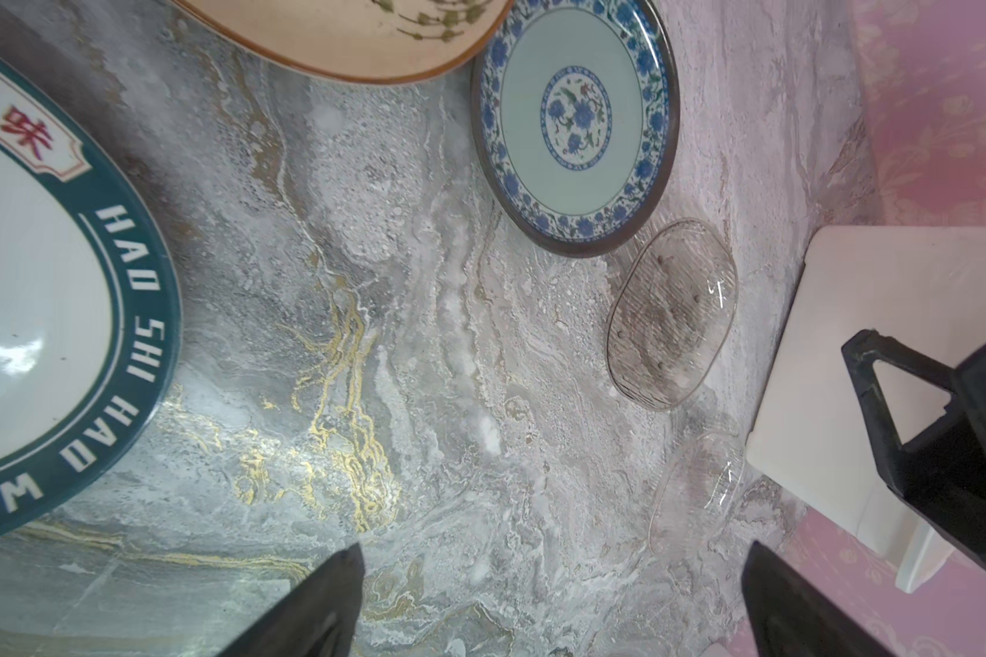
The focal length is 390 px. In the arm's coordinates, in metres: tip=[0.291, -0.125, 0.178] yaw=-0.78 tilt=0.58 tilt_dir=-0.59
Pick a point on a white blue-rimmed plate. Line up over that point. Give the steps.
White blue-rimmed plate: pixel (574, 76)
Going straight down, the gripper lands at: (390, 344)
Offset right in the picture ≈ 0.124 m
Offset up in the picture ≈ 0.138 m
Picture right, in the arm's axes = (cos(yaw), sin(yaw)) = (cos(-0.78), sin(-0.78)) = (0.711, -0.703)
Picture up, in the arm's axes = (-sin(yaw), cos(yaw)) = (0.703, 0.711)
Move = offset right × picture right + offset up × picture up = 0.124 × (0.711, -0.703) + 0.138 × (0.703, 0.711) = (0.185, 0.011) m
Goal = tip + move = (0.291, -0.125) + (0.185, 0.011) = (0.476, -0.114) m
Distance to move = √(0.185² + 0.011²) = 0.185 m
Lined up before moving (within 0.02 m)? 0.185 ≥ 0.02, so no
